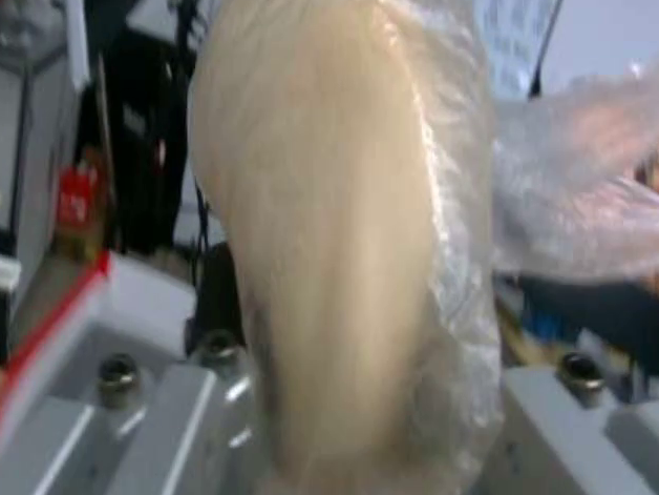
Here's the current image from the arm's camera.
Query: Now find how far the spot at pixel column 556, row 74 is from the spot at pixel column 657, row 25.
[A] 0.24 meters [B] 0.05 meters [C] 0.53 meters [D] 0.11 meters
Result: C
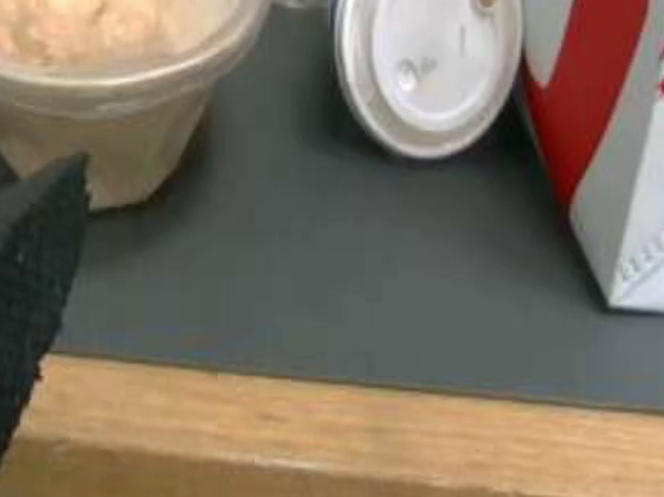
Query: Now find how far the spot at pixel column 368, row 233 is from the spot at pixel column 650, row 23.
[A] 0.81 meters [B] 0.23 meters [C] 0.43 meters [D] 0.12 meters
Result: D
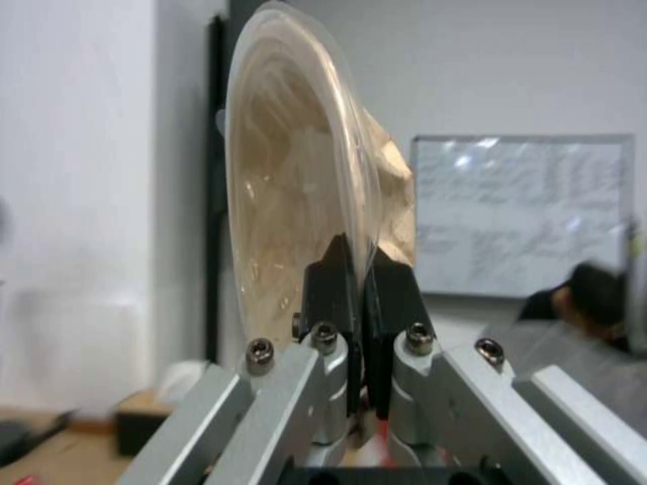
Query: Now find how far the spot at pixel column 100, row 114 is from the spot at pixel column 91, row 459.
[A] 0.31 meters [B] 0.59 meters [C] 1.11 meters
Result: B
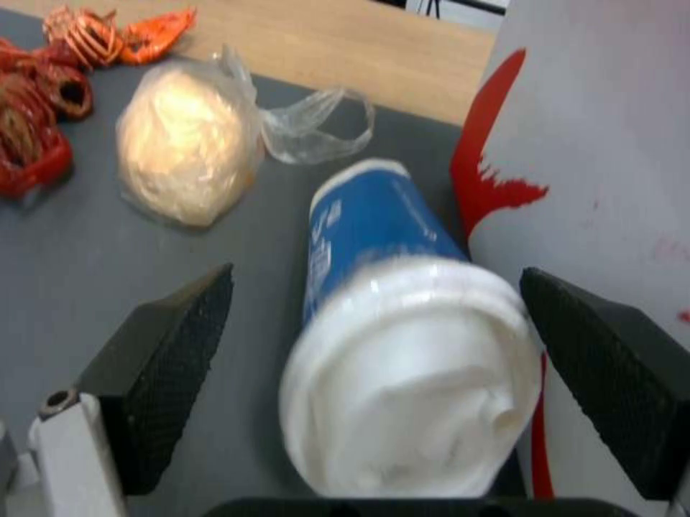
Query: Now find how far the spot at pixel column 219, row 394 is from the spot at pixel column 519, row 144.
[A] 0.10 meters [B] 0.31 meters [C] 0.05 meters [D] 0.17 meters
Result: D
